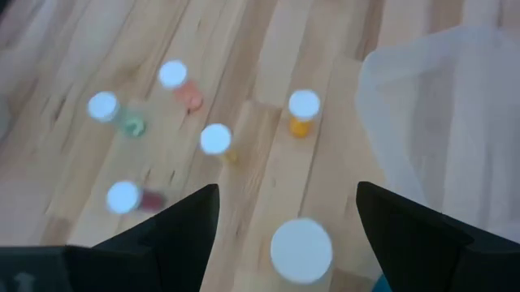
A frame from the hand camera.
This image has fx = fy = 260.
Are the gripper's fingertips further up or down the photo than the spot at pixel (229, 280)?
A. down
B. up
B.
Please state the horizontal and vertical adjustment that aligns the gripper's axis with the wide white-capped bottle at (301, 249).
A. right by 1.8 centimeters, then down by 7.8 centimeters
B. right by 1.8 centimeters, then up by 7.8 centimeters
A.
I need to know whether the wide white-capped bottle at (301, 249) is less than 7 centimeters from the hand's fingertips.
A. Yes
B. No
B.
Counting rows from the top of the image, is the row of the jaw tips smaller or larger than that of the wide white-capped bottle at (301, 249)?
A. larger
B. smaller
B.
